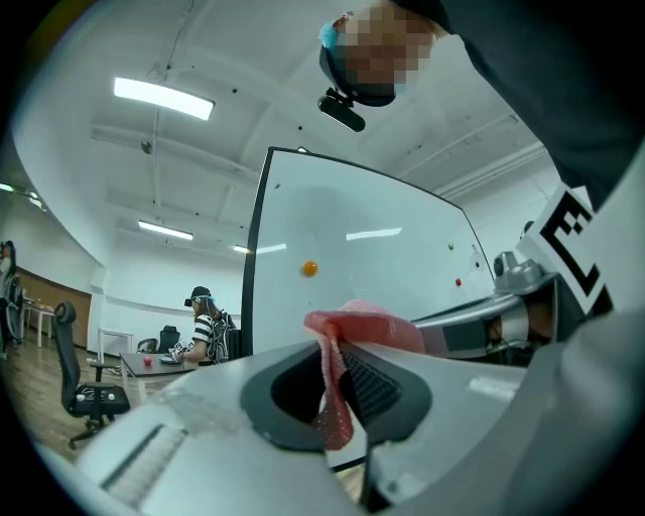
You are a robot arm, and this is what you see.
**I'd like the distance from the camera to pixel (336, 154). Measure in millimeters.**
2253

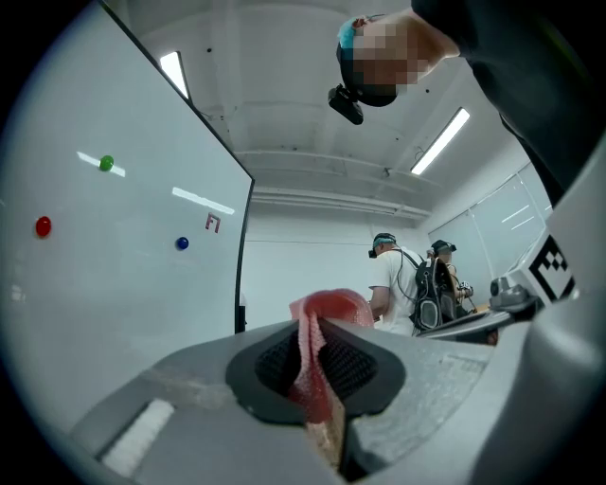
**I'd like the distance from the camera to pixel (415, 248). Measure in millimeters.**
2623

